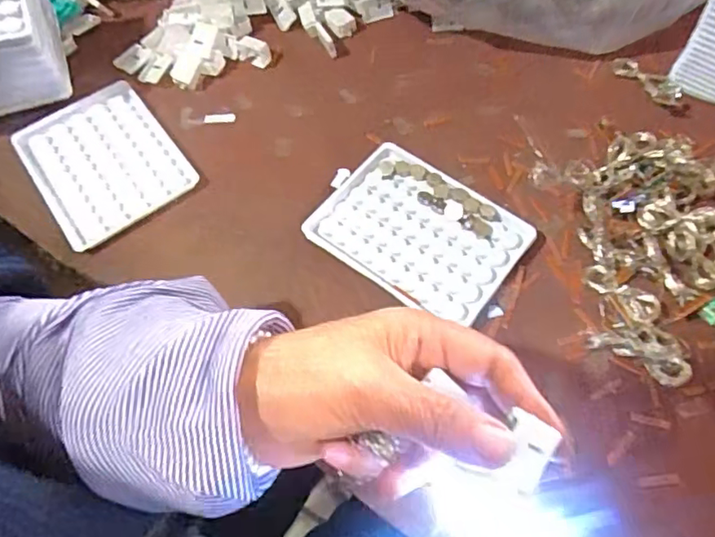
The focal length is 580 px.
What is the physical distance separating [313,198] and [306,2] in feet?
0.628

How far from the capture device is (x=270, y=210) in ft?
1.365

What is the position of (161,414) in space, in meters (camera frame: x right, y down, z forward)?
(-0.077, 0.057, 0.243)

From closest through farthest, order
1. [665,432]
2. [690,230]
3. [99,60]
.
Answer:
[665,432]
[690,230]
[99,60]

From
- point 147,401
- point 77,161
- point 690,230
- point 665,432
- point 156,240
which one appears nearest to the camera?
point 147,401

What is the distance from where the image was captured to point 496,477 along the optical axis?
321 millimetres

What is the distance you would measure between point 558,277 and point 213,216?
0.241 m

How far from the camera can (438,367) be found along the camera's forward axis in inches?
10.25

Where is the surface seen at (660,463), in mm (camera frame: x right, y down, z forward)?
(169, 109, 314)

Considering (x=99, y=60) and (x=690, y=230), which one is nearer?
(x=690, y=230)

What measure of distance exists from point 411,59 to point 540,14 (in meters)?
0.112

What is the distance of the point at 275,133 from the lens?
0.454 metres

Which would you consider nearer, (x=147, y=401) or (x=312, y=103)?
(x=147, y=401)

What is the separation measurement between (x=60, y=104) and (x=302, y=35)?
20.1 cm

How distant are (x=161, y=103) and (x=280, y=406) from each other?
0.328m

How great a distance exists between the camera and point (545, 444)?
233 millimetres

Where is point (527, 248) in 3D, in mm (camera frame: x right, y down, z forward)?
(112, -13, 375)

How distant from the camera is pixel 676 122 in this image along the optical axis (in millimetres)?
420

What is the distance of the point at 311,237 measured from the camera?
15.58 inches

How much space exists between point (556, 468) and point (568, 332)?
8.0cm

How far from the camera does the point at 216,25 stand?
49.1cm

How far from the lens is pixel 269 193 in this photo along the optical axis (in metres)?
0.425
